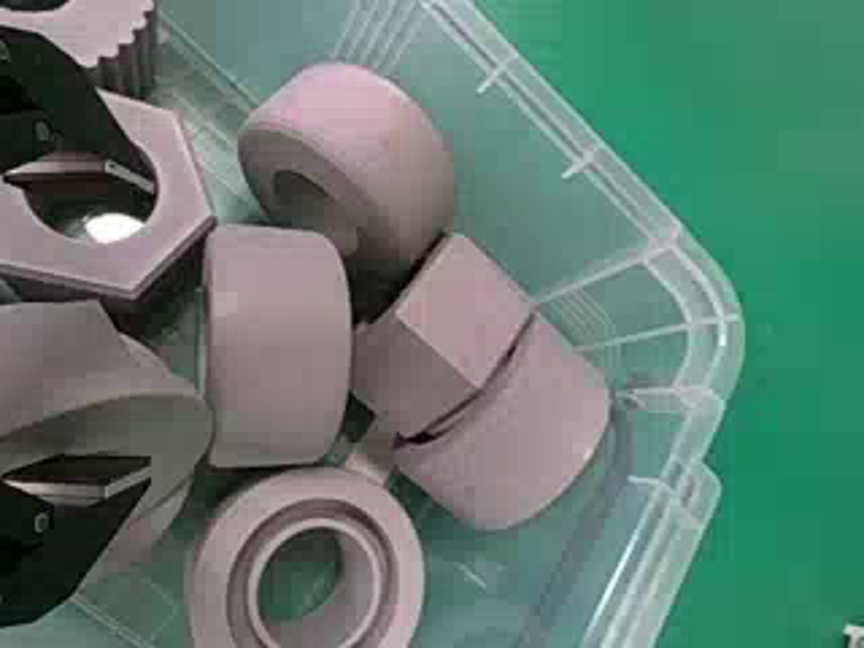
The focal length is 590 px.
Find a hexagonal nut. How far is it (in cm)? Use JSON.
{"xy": [433, 349], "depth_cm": 23.8}
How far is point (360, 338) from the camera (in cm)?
26.4
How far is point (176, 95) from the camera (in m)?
0.309
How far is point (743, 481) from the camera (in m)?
0.411
